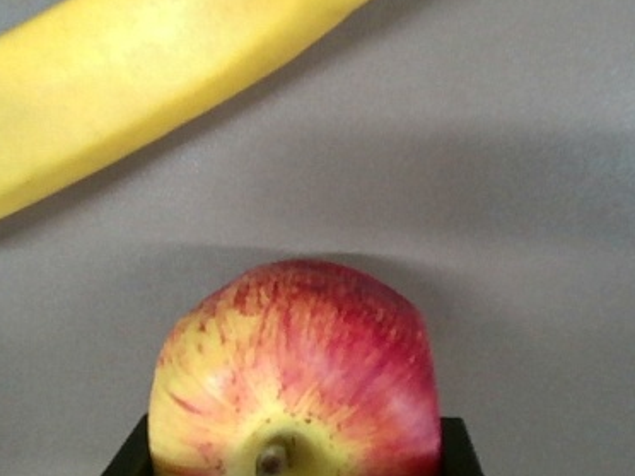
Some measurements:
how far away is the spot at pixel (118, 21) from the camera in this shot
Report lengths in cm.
Roughly 15.5 cm
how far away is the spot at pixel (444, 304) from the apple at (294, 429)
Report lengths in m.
Roughly 0.078 m
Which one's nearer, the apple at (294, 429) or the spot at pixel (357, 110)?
The apple at (294, 429)
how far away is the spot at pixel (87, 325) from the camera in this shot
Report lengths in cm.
Roughly 20.1 cm
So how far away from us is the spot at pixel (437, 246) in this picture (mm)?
Roughly 193 mm
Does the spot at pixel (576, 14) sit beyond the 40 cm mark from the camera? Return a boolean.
False
